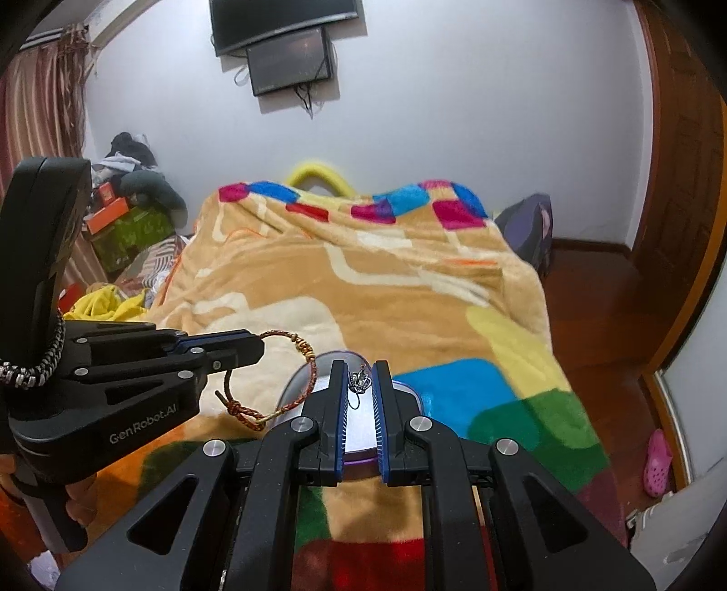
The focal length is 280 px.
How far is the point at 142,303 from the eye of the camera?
58.6 cm

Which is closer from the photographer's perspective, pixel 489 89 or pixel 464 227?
pixel 464 227

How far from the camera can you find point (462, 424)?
17.9 cm

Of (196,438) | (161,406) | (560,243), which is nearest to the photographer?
(161,406)

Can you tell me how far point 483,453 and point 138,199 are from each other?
1.85 metres

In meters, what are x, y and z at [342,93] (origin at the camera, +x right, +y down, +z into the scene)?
(-0.055, -0.969, 1.054)

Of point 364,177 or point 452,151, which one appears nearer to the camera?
point 452,151

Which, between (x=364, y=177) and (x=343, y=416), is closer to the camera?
(x=343, y=416)

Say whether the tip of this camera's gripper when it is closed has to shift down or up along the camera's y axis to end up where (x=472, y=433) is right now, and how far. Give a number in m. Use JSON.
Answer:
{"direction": "down", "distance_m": 0.058}

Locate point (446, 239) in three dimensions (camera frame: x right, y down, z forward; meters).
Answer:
(0.193, -0.127, 0.558)

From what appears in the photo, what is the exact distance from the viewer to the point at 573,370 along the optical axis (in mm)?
774

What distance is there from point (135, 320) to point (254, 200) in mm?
406

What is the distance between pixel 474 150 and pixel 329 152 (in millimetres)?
714

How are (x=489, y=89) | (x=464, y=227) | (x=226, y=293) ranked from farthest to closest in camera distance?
(x=489, y=89) > (x=464, y=227) > (x=226, y=293)

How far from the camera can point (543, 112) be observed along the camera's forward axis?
2.998 feet

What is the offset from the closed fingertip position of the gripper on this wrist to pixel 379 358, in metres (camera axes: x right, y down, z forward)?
(0.021, 0.015, 0.118)

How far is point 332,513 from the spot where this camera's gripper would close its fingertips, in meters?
0.10

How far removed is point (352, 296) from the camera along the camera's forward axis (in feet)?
1.04

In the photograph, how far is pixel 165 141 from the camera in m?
1.22

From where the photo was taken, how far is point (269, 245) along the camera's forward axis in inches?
15.63

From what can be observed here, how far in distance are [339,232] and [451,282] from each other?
293mm

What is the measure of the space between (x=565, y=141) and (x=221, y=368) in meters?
1.68

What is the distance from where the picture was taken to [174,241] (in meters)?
0.97

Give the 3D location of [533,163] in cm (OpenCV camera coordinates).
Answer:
(92.4, -70.6, 110.1)

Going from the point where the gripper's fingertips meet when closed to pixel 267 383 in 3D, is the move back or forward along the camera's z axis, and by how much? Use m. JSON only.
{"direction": "forward", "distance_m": 0.110}

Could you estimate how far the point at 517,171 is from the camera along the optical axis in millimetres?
1150

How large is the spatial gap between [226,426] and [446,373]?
0.614 ft
